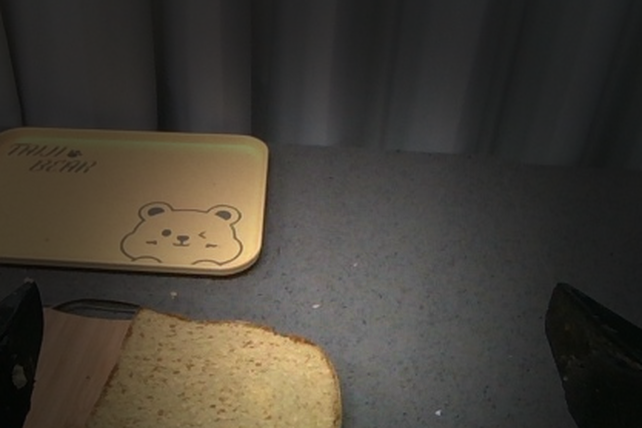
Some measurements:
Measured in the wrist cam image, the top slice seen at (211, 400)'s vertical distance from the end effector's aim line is 23.9 centimetres down.
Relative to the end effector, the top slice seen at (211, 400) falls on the left.
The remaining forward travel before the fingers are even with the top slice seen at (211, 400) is 17.0 centimetres.
